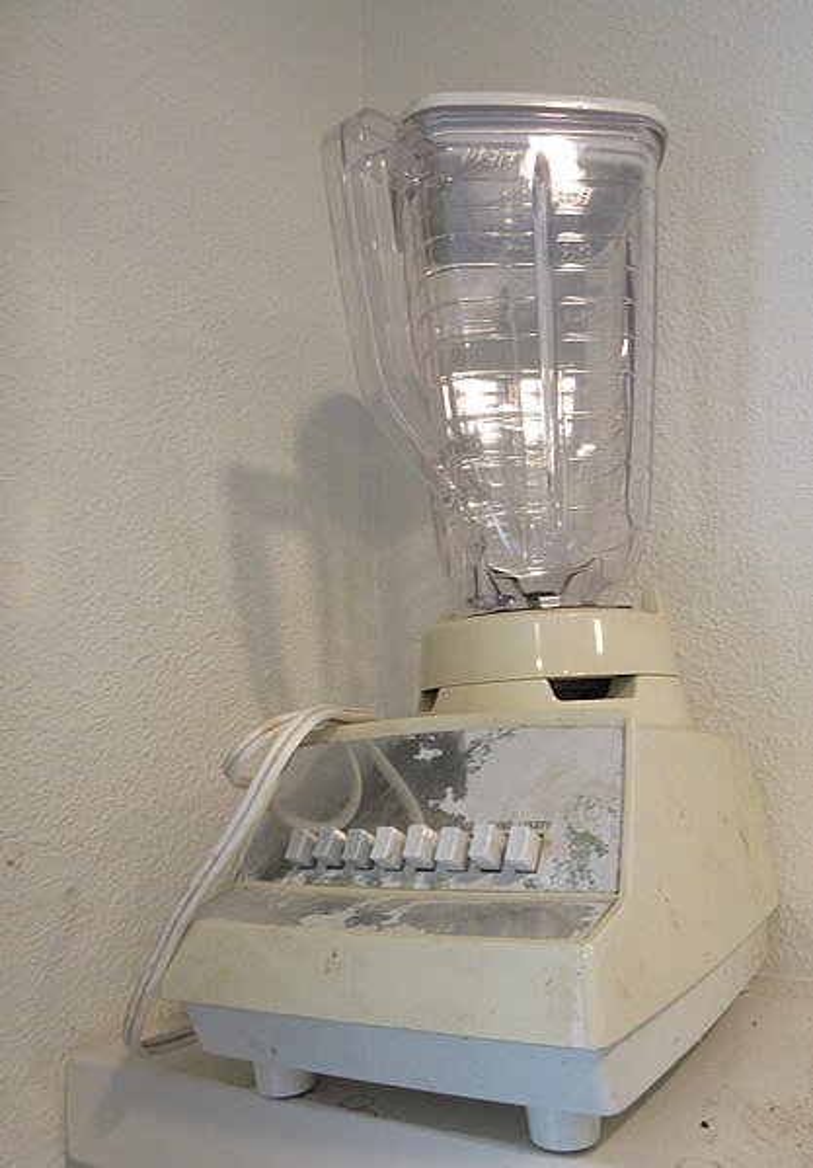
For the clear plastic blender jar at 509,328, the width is 12.8 cm.
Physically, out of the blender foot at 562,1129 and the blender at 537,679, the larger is the blender.
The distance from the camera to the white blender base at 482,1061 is 53.0 cm.
